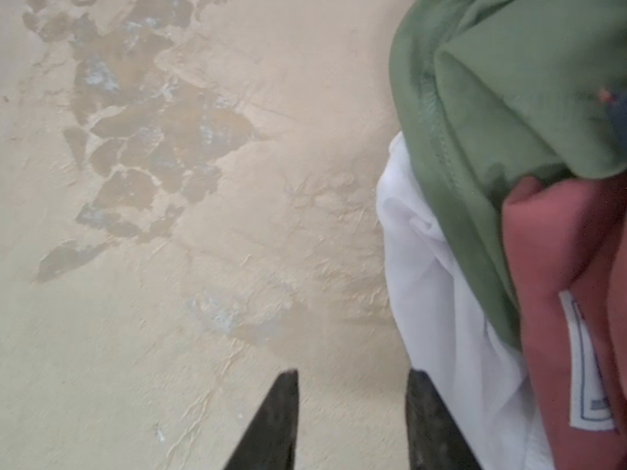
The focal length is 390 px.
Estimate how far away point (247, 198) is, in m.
0.179
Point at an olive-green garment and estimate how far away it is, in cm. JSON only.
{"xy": [524, 32], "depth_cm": 12.3}
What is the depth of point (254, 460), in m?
0.067
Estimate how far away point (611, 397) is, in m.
0.116
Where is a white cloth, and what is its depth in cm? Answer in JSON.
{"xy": [455, 348], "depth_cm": 15.1}
